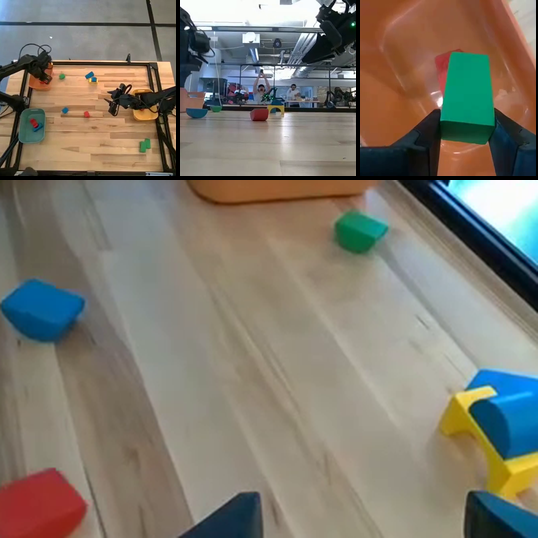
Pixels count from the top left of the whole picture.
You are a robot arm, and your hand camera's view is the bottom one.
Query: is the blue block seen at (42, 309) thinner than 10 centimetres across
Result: yes
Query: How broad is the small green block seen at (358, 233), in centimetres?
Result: ~3.9 centimetres
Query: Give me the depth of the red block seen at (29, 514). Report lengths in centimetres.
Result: ~22.9 centimetres
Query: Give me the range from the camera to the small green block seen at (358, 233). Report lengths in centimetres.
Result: ~43.0 centimetres
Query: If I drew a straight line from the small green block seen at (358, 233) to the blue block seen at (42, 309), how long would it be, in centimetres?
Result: ~24.7 centimetres
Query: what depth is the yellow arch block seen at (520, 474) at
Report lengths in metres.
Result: ~0.284 metres
